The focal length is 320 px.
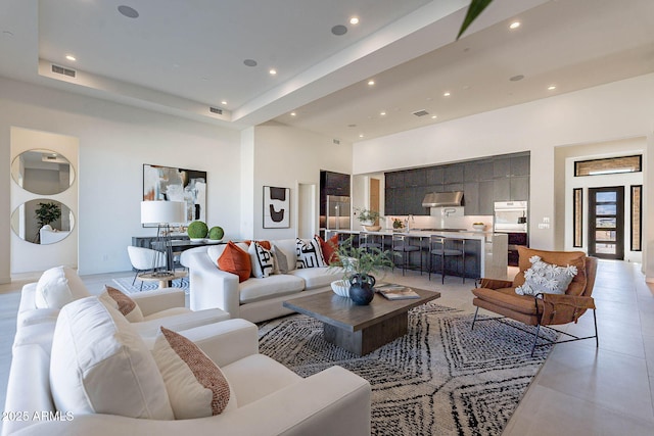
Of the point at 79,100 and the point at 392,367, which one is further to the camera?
the point at 79,100

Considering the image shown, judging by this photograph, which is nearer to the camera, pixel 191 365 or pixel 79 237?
pixel 191 365

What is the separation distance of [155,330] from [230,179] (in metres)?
6.59

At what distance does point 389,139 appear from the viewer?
30.9 feet

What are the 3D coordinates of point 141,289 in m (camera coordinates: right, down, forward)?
(-2.87, 1.11, 4.89)

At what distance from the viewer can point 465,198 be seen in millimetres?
8242

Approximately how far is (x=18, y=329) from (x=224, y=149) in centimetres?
703

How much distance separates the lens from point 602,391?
7.09ft

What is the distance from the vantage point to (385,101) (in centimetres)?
672

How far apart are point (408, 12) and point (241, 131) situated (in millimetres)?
5421

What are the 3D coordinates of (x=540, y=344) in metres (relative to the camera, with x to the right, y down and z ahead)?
(1.96, 1.17, 2.91)

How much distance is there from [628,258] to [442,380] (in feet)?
31.0

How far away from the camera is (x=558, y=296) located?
2689mm

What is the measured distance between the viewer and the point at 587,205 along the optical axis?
903 centimetres

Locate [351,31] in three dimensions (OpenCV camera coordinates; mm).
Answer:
(324, -2521, 4262)

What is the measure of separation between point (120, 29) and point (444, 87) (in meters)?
5.23

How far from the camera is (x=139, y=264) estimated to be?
5109 millimetres

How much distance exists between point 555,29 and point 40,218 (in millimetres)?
9198

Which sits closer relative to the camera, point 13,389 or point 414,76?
point 13,389

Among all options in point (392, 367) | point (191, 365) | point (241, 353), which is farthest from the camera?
point (392, 367)

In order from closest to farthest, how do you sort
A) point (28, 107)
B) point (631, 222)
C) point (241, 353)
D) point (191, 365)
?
point (191, 365) < point (241, 353) < point (28, 107) < point (631, 222)

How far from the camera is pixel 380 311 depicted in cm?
262

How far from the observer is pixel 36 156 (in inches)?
243
